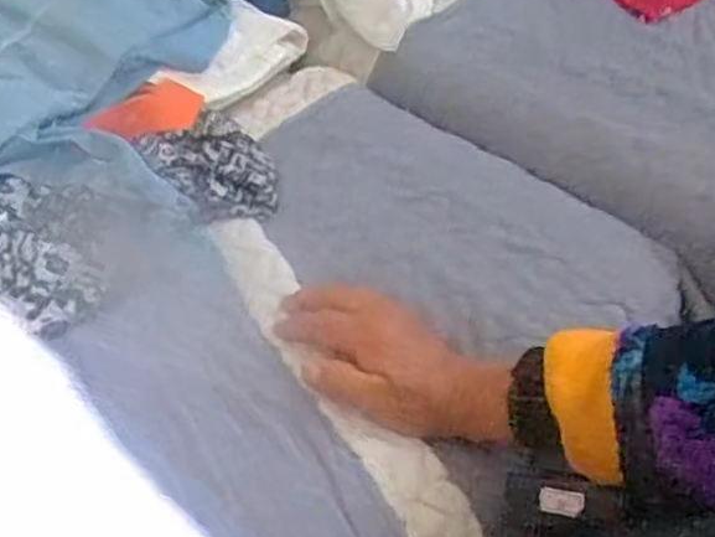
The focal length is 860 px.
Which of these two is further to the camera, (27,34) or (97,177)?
(27,34)

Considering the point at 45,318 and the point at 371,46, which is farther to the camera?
the point at 371,46

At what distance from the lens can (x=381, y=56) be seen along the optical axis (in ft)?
2.529

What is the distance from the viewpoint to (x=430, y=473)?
1.665ft

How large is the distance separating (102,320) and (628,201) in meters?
0.387

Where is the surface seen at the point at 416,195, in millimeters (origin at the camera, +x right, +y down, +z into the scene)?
(45, -56, 656)

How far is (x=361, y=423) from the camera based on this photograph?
0.517 m

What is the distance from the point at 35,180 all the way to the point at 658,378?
0.450 meters

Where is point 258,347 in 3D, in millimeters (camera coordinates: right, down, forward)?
(-66, 52, 567)

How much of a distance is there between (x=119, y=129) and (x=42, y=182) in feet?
0.304

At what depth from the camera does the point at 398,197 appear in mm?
658

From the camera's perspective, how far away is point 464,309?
582 millimetres

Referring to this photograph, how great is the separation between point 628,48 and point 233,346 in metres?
0.423

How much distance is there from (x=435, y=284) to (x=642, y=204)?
169 millimetres

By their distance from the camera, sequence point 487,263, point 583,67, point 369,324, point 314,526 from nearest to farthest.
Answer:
point 314,526 → point 369,324 → point 487,263 → point 583,67

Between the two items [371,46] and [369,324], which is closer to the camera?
[369,324]

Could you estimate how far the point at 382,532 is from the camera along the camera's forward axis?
0.482 meters

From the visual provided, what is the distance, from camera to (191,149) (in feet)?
2.099

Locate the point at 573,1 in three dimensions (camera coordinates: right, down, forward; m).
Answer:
(0.194, -0.239, 0.764)

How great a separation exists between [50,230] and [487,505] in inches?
13.68

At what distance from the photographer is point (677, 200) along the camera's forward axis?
24.57 inches

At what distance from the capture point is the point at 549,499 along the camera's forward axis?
1.570 feet

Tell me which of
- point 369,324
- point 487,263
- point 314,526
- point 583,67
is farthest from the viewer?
point 583,67
